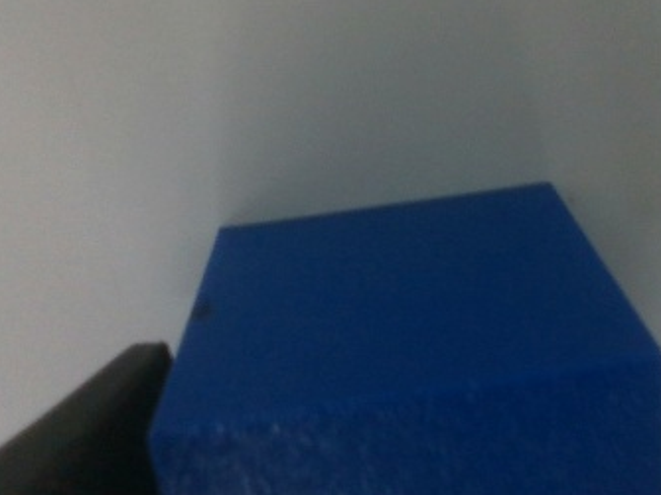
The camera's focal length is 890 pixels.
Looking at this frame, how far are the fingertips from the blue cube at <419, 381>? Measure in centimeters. Roughly 2.9 centimeters
